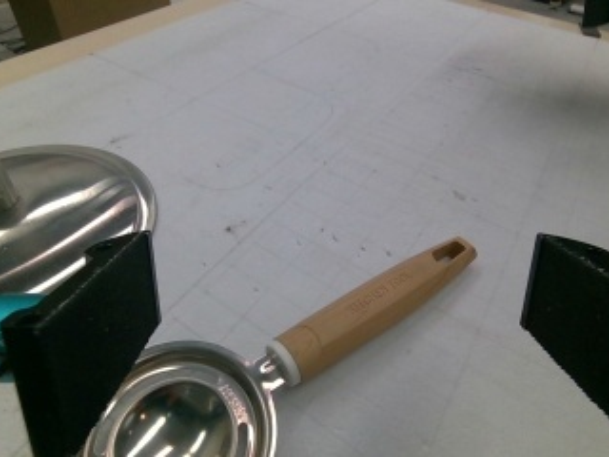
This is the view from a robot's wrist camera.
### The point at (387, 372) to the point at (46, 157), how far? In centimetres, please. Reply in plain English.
It's about 23.8 centimeters.

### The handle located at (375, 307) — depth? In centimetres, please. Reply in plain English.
Roughly 18.1 centimeters from the viewpoint.

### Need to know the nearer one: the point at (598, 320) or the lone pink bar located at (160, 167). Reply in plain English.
I can't see the lone pink bar here.

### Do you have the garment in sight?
no

